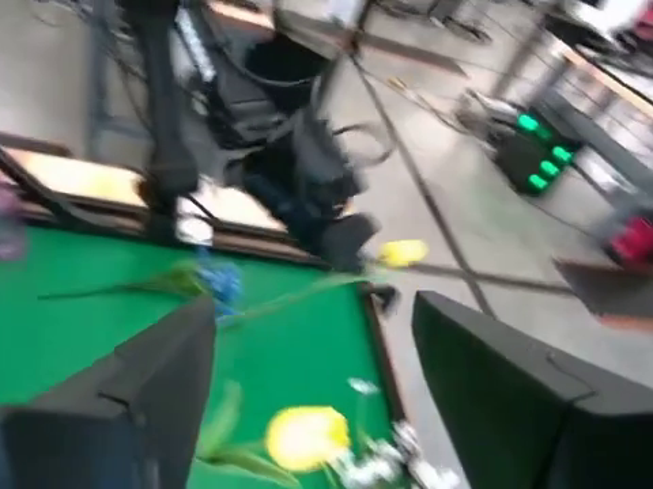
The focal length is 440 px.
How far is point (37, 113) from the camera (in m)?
2.23
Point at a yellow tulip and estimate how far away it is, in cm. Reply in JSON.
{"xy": [308, 429], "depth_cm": 59.9}
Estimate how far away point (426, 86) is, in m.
4.18
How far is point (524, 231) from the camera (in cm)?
287.2
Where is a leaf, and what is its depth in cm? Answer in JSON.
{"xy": [216, 432], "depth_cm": 56.2}
